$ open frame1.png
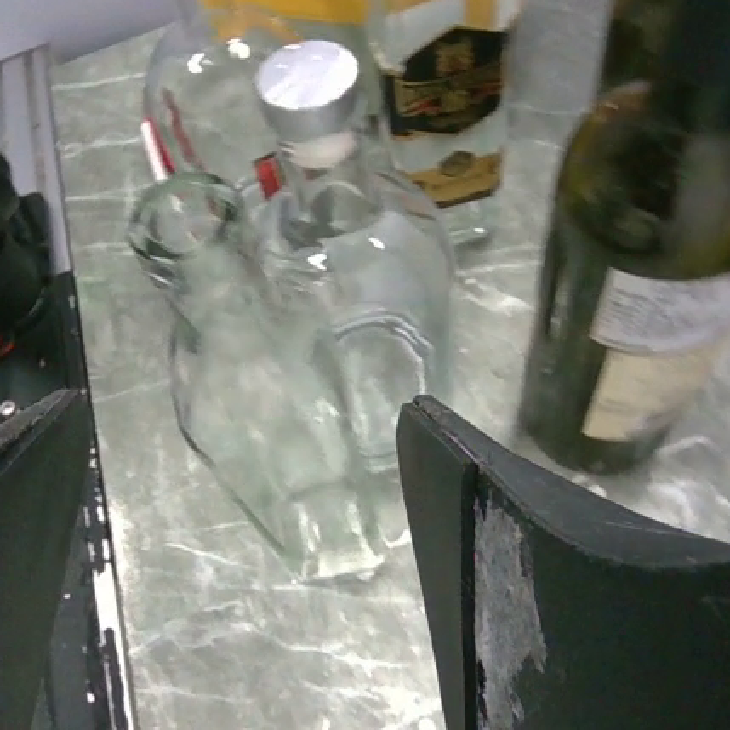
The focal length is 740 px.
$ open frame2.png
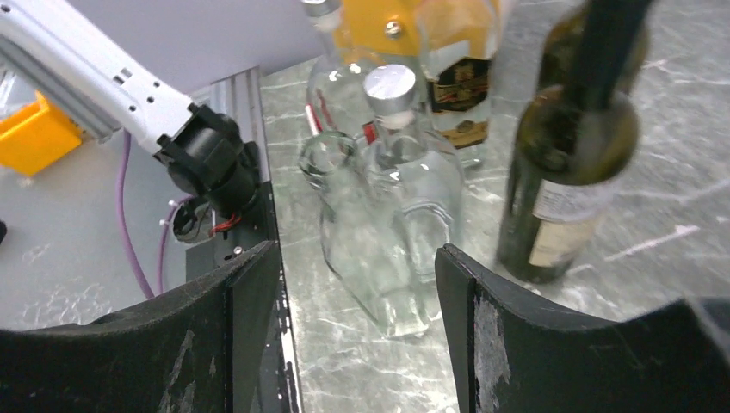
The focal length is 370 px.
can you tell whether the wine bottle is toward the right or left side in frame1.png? right
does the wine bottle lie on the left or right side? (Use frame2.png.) right
